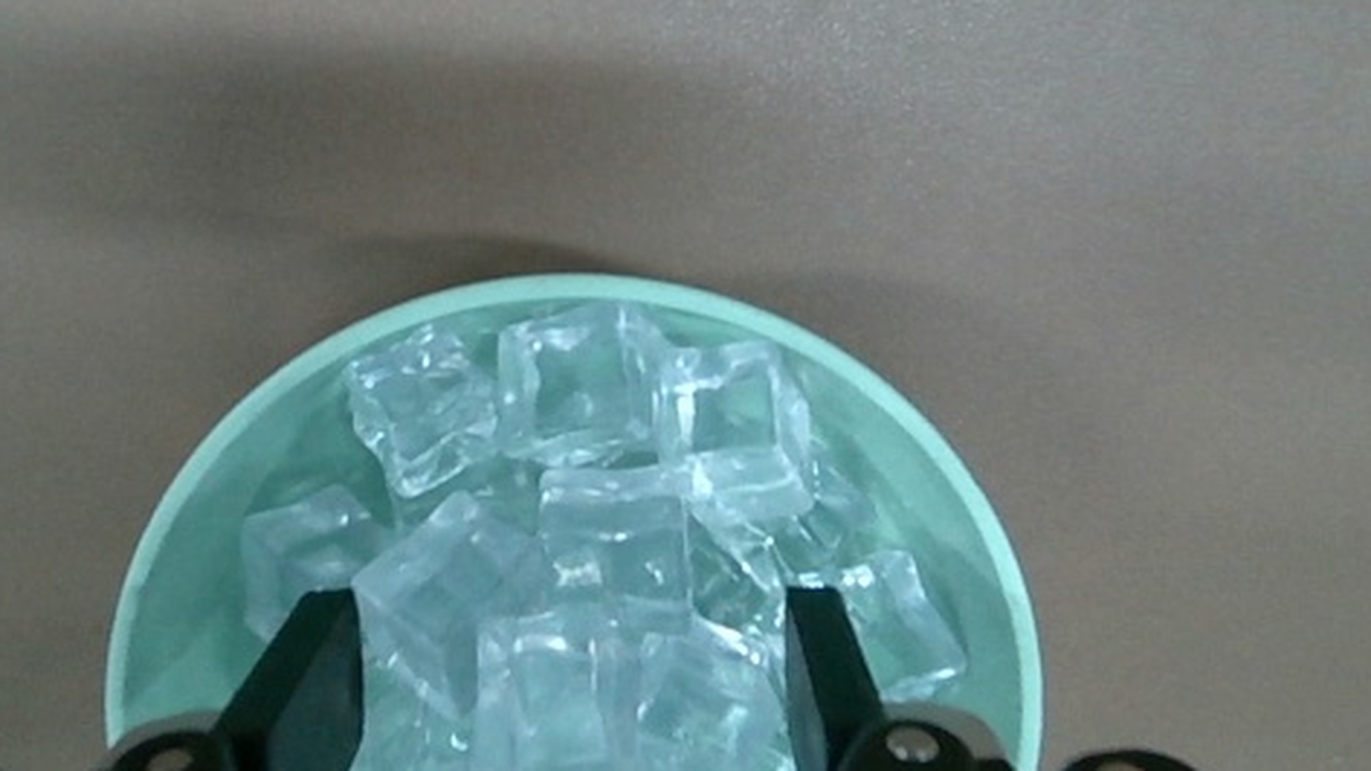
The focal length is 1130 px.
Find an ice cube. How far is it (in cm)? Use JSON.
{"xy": [299, 546], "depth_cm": 17.6}
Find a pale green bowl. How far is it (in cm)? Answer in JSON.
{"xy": [184, 647], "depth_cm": 17.0}
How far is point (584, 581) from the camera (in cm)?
17.5
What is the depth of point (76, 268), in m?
0.199
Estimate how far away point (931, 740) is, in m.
0.112
